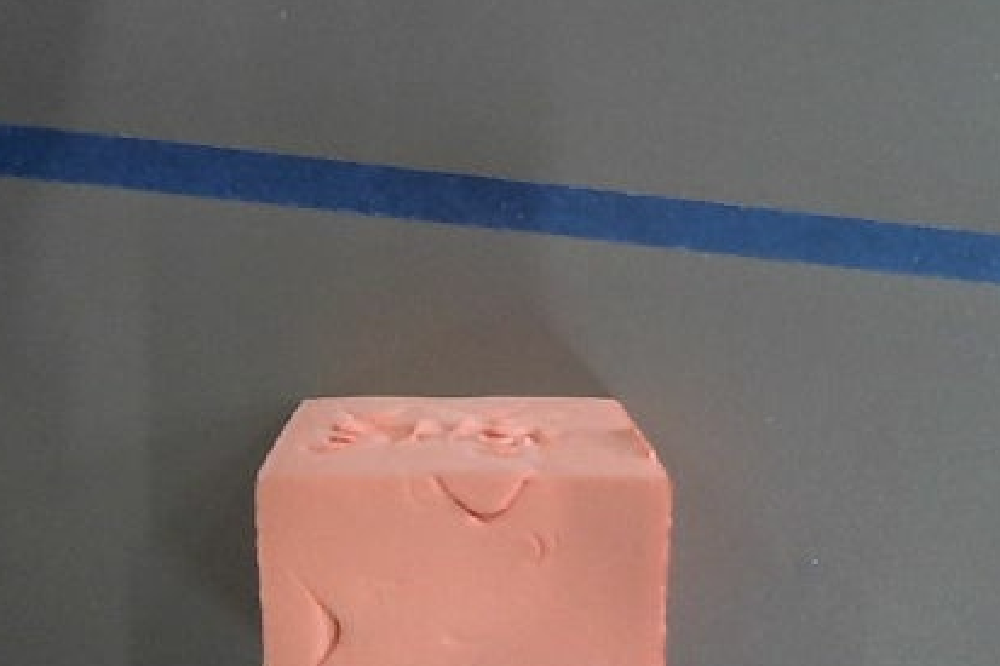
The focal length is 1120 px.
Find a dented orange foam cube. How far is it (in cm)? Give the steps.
Location: (466, 548)
Opposite edges: (265, 630), (664, 630)
Size in pixels = 664 - 265 = 399 px
Actual size ≈ 5.8 cm
Distance from the camera = focal length × actual size / size in pixels = 1120 × 5.8 / 399 = 16.3 cm
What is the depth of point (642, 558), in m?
0.165
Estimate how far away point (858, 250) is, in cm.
22.4
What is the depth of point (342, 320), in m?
0.220
